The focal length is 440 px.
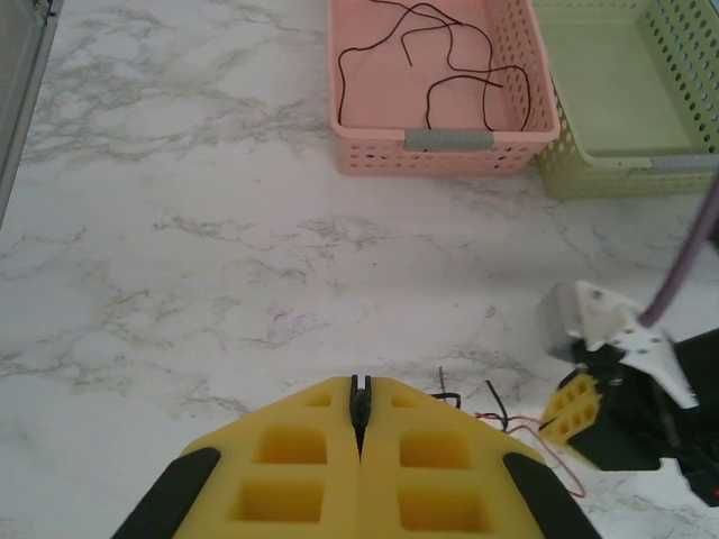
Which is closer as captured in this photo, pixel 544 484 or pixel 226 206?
pixel 544 484

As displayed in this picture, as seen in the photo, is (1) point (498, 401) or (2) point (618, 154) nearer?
(1) point (498, 401)

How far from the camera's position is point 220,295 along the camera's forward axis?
40.3cm

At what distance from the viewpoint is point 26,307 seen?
0.388 m

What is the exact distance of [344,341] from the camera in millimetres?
395

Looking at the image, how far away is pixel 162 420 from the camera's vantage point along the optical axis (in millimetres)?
360

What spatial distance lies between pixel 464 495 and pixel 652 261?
0.482 meters

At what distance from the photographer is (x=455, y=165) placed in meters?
0.445

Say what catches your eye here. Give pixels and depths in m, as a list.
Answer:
- marble tabletop (169, 225): 0.426 m

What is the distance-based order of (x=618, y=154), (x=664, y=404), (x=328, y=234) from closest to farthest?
(x=664, y=404)
(x=328, y=234)
(x=618, y=154)

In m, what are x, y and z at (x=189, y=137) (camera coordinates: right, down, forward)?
(-0.179, -0.140, 0.465)

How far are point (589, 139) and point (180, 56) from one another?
481 mm

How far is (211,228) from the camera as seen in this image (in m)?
0.427

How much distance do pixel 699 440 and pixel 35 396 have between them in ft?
1.517

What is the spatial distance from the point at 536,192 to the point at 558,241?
0.196 feet

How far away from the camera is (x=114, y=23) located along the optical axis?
52.0 centimetres

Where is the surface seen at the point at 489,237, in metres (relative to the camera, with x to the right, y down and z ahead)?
(0.133, -0.031, 0.443)

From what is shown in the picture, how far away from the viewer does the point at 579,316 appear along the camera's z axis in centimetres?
23.1
